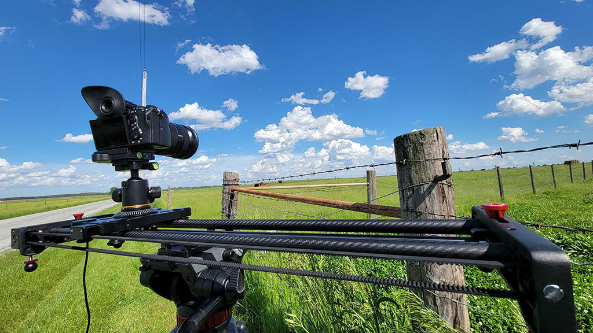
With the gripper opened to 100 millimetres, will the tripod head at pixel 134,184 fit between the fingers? yes
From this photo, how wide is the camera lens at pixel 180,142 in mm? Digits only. 66
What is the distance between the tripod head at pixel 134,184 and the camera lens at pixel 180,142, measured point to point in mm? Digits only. 122
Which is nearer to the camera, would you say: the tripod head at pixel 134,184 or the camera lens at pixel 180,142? tripod head
